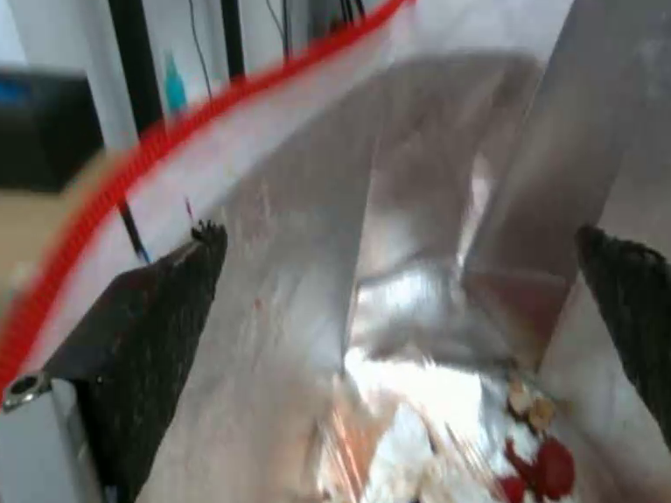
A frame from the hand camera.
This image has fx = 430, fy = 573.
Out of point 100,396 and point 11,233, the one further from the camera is point 11,233.
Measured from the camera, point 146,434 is 0.088m away.
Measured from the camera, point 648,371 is 0.092m away.
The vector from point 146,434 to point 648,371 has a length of 0.109m.
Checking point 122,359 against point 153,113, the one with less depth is point 122,359.
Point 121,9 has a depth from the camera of 0.769m.
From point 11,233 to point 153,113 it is 0.342m.
